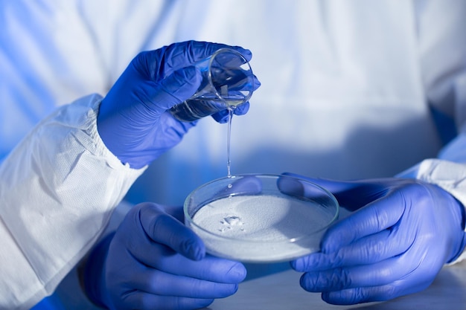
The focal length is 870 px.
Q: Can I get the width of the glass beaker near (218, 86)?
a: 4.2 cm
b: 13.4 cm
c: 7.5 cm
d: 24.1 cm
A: a
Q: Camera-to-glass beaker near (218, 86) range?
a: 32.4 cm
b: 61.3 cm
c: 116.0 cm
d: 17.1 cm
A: b
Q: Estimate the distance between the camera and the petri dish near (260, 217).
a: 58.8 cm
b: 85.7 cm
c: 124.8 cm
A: a
